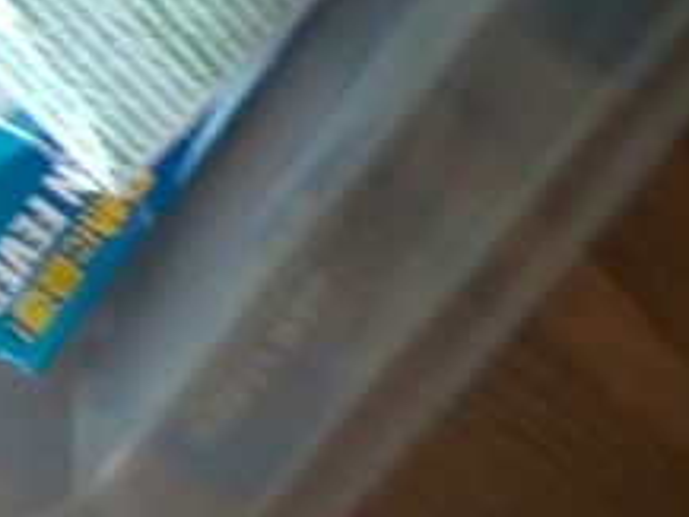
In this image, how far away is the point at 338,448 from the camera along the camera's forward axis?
211 mm

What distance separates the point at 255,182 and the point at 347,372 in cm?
4.4

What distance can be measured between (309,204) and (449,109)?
0.03m

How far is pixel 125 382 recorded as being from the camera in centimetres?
19.7

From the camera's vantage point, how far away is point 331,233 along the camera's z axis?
0.641 feet

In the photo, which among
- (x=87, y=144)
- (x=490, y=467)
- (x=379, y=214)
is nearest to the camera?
(x=87, y=144)

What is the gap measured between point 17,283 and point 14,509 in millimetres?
69

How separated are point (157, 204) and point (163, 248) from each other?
3.8 cm

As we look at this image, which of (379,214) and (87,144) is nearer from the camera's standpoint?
(87,144)

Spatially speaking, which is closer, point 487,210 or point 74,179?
point 74,179

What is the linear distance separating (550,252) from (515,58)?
0.127 ft

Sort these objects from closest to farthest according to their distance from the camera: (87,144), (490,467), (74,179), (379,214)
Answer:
1. (87,144)
2. (74,179)
3. (379,214)
4. (490,467)

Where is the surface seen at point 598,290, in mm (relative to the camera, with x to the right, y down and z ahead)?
(49, 6, 212)

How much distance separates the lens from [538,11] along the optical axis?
19.0cm

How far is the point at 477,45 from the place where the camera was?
0.19m

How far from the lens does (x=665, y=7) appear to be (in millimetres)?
195

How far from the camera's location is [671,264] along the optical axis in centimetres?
21.3

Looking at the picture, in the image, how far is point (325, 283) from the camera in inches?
7.82

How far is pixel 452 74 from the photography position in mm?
190

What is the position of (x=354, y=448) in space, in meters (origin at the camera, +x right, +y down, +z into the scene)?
(0.001, 0.039, 0.212)

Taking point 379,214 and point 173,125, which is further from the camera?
point 379,214

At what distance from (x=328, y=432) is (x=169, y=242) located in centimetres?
5.2

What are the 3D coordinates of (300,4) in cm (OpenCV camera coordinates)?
(-0.6, -3.1, 12.5)
